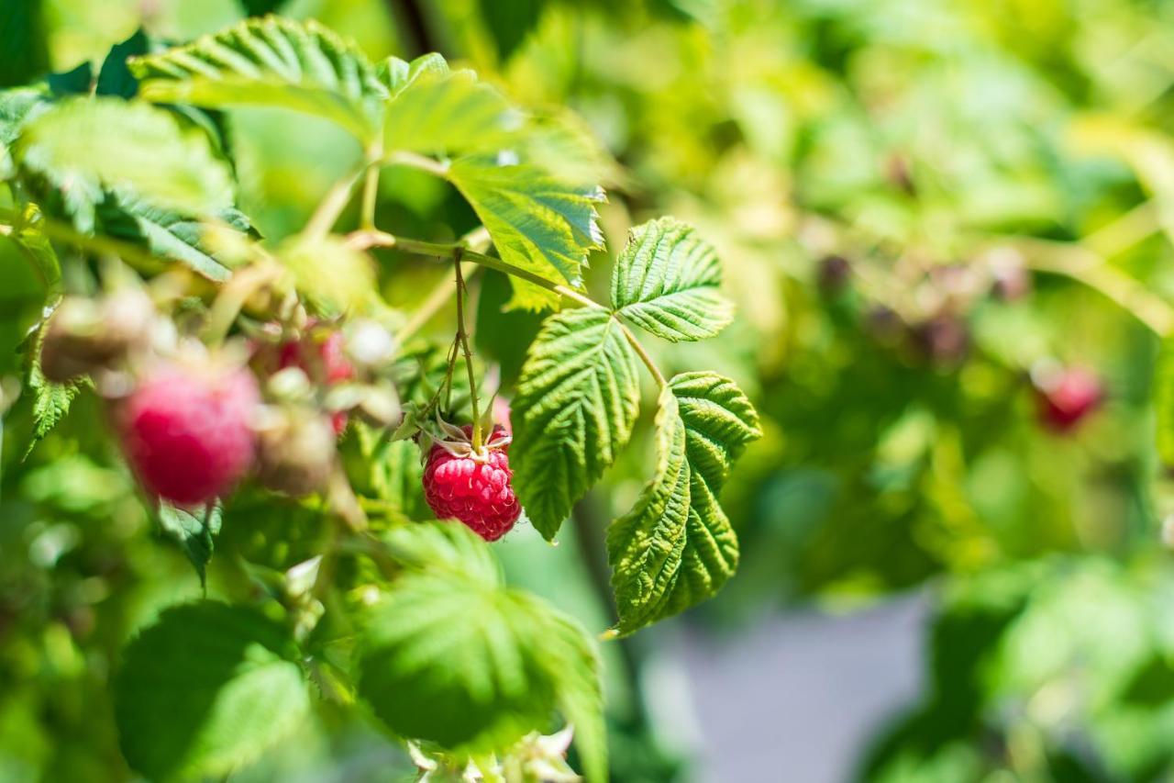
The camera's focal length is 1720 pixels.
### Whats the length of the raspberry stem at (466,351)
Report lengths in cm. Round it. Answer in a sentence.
End to end, the raspberry stem at (466,351) spans about 3cm.

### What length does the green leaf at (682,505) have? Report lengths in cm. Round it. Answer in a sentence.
The longest measurement of the green leaf at (682,505) is around 5cm.

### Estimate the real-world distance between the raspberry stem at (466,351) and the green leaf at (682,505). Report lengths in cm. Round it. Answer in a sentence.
distance from the raspberry stem at (466,351) to the green leaf at (682,505) is roughly 5cm

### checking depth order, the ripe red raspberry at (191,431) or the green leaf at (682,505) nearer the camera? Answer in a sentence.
Comparing how far the ripe red raspberry at (191,431) and the green leaf at (682,505) are from the camera, the nearer is the ripe red raspberry.

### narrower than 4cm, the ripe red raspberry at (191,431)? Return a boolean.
True

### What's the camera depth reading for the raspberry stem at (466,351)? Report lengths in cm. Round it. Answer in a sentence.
The camera sees the raspberry stem at (466,351) at a depth of 29cm.

